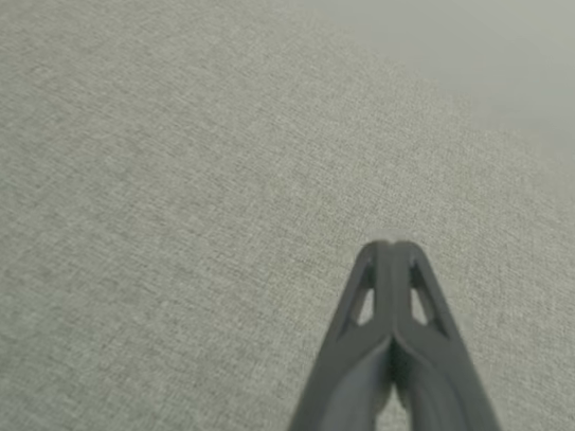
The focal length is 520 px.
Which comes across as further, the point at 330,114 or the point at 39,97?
the point at 330,114

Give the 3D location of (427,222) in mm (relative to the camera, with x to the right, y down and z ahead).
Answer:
(69, 3, 252)

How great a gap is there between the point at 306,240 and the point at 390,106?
0.492 ft

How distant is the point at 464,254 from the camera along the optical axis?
0.799 ft

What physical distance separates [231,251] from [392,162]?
115 millimetres

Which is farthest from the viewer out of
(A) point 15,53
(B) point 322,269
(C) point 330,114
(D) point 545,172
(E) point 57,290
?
(D) point 545,172

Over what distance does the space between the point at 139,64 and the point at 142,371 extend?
0.161 m

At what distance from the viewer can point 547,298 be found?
0.240 m

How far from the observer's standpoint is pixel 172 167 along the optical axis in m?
0.227

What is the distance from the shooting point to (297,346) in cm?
18.5

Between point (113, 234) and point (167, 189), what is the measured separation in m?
0.030

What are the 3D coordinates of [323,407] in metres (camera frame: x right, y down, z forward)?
(0.005, 0.025, 0.067)

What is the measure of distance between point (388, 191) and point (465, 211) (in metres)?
0.047

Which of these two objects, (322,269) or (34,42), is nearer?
(322,269)

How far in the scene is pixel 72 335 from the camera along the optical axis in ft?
0.557

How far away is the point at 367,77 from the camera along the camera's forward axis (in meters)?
0.352

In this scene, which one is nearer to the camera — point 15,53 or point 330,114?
point 15,53

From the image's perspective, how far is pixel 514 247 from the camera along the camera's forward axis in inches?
10.28

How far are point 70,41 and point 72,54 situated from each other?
0.036 ft

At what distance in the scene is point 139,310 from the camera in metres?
0.180

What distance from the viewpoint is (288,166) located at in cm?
24.9

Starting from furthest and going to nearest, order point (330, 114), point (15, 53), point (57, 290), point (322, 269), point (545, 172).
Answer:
point (545, 172) > point (330, 114) > point (15, 53) > point (322, 269) > point (57, 290)

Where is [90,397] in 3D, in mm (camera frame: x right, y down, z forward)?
(-54, 51, 160)
